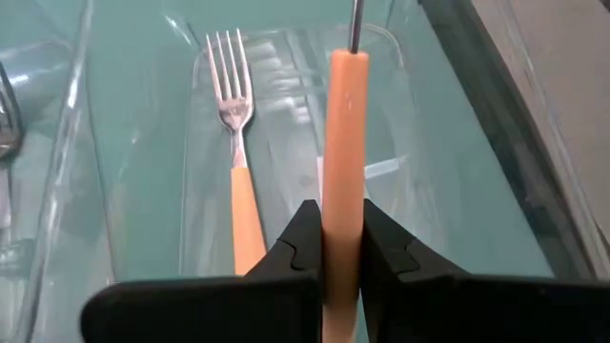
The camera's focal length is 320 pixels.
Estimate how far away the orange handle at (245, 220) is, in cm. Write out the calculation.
Physical size ≈ 1.4 cm
Edges: (233, 221), (259, 220)
Apparent size = √((259 − 233)² + (221 − 220)²) = 26 px
Distance from the camera = focal length × physical size ÷ apparent size = 320 × 1.4 ÷ 26 = 17.2 cm
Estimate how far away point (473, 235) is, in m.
0.167
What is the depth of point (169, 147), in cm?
19.7
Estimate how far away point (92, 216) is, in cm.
18.4
